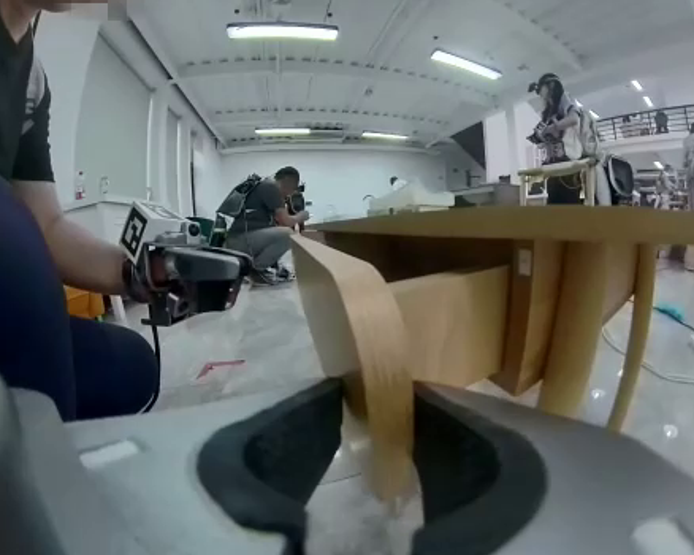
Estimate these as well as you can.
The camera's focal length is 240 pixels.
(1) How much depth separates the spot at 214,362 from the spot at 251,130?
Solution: 4.0m
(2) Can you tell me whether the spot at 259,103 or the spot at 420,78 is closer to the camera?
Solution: The spot at 420,78
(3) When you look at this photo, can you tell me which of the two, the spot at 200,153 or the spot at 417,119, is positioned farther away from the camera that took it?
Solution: The spot at 417,119
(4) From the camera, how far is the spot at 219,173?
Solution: 5.1m
